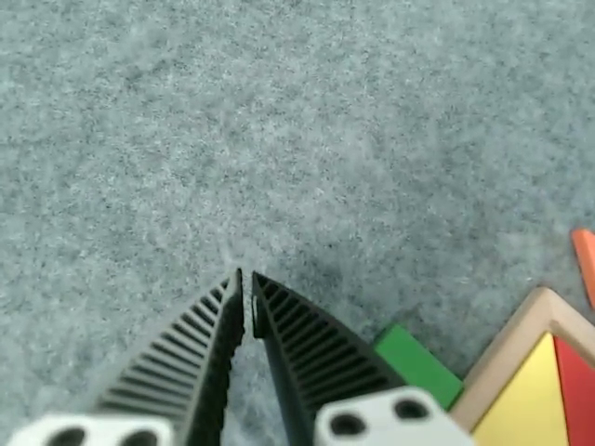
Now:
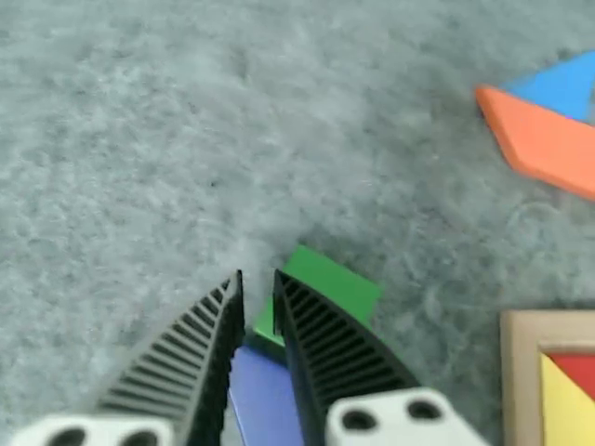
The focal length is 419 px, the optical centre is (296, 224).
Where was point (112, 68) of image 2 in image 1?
[268, 121]
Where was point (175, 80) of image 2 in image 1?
[318, 146]
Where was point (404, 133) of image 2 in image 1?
[505, 248]
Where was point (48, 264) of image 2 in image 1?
[164, 274]
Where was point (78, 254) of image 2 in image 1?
[193, 272]
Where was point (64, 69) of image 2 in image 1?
[227, 109]
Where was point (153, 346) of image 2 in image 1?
on the gripper
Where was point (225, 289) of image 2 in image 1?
on the gripper
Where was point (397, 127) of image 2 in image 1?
[500, 241]
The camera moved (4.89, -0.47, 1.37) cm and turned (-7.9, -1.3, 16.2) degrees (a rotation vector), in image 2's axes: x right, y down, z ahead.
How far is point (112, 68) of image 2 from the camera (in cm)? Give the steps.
In image 1: (268, 121)
Lens distortion: small
Without the rotation = (268, 121) rotated by (7.9, 1.3, -16.2) degrees = (239, 70)
Disparity in x = 239 − 112 = 127 px
Pixels from centre = 239 − 296 = -57 px
Depth = (focal length × move right − pixels from centre × move ahead) / disparity = (419 × 4.89 − (-57) × 1.37) / 127 = (2048.91 − (-78.09)) / 127 = 2127 / 127 = 16.7 cm
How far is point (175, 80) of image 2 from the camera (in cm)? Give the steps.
In image 1: (318, 146)
Lens distortion: small
Without the rotation = (318, 146) rotated by (7.9, 1.3, -16.2) degrees = (297, 80)
Disparity in x = 297 − 175 = 122 px
Pixels from centre = 297 − 296 = 1 px
Depth = (focal length × move right − pixels from centre × move ahead) / disparity = (419 × 4.89 − 1 × 1.37) / 122 = (2048.91 − 1.37) / 122 = 2047.54 / 122 = 16.8 cm
